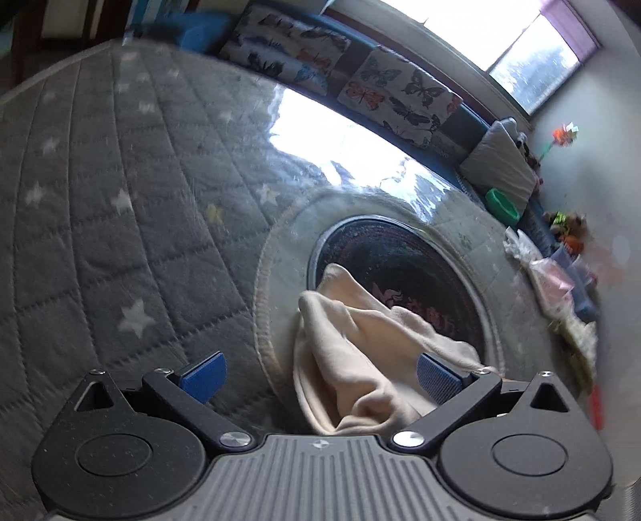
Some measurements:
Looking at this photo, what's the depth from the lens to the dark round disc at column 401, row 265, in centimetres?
~31.4 centimetres
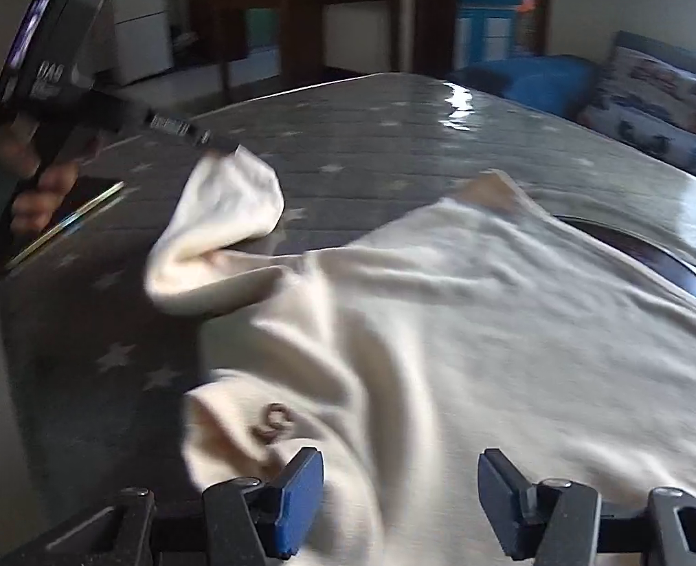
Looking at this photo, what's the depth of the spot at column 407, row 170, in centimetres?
~49.8 centimetres
